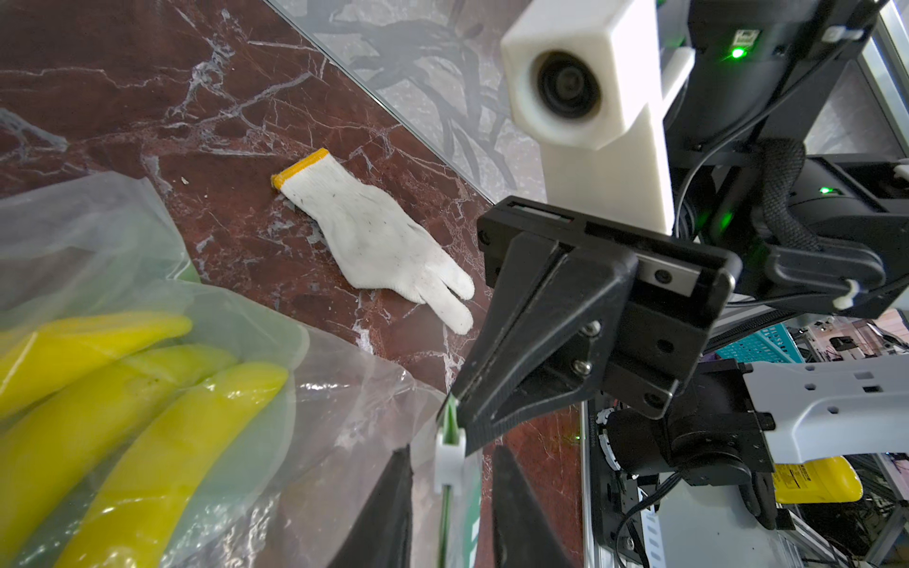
Determine if the end effector, advanced 10cm along its pointing direction, would still be short of the white glove. Answer yes or no. Answer: yes
If the end effector should aim straight at the white slider, what in-plane move is needed? Answer: left: 0.1cm, up: 0.2cm
Tell me the distance from the viewpoint to the white slider. Answer: 9.4cm
How far do I shift left or right to line up with the white glove? Answer: left: 6.3cm
